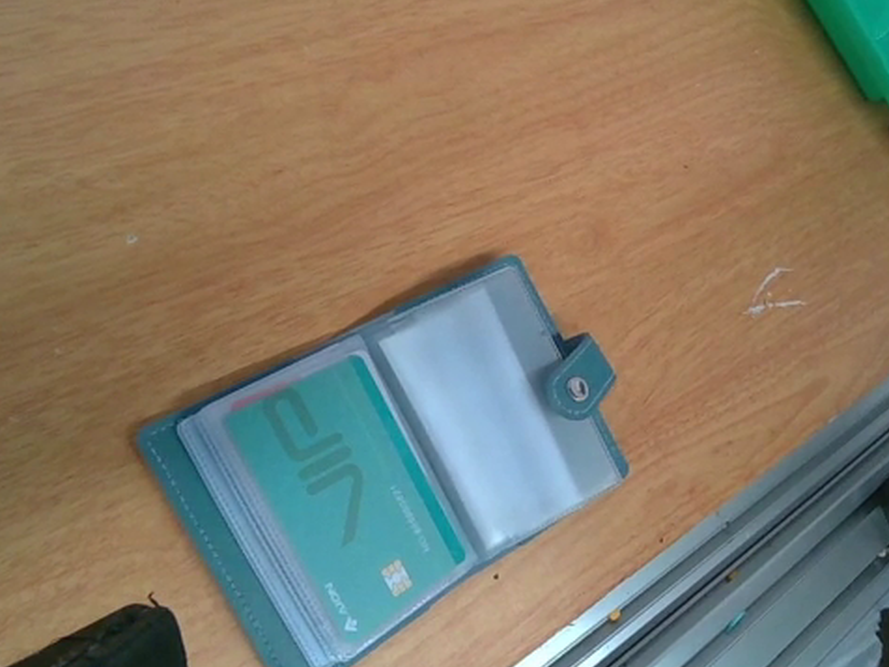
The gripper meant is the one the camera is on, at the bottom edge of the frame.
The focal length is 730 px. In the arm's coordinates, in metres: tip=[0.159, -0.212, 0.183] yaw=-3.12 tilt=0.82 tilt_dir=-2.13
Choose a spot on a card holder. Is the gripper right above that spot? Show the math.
Card holder: pixel (352, 481)
Where the gripper would land: (267, 583)
Gap right in the image: about 0.025 m
Gap up in the image: about 0.033 m
Image right, in the arm's axes = (cos(yaw), sin(yaw)) = (cos(-3.12), sin(-3.12)) = (-1.000, -0.022)
Image up, in the arm's axes = (-sin(yaw), cos(yaw)) = (0.022, -1.000)
Move = gap right * image right + gap up * image up = 0.025 * (-1.000, -0.022) + 0.033 * (0.022, -1.000) = (-0.024, -0.034) m
Goal = tip + move = (0.159, -0.212) + (-0.024, -0.034) = (0.135, -0.246) m
Distance to move = sqrt((-0.024)^2 + (-0.034)^2) = 0.042 m
Lined up (within 0.02 m)? 0.042 >= 0.02, so no
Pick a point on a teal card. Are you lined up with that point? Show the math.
Teal card: pixel (324, 447)
Where the gripper would land: (267, 583)
Gap right in the image: about 0.014 m
Gap up in the image: about 0.045 m
Image right, in the arm's axes = (cos(yaw), sin(yaw)) = (cos(-3.12), sin(-3.12)) = (-1.000, -0.022)
Image up, in the arm's axes = (-sin(yaw), cos(yaw)) = (0.022, -1.000)
Move = gap right * image right + gap up * image up = 0.014 * (-1.000, -0.022) + 0.045 * (0.022, -1.000) = (-0.013, -0.045) m
Goal = tip + move = (0.159, -0.212) + (-0.013, -0.045) = (0.146, -0.257) m
Distance to move = sqrt((-0.013)^2 + (-0.045)^2) = 0.047 m
Lined up (within 0.02 m)? 0.047 >= 0.02, so no
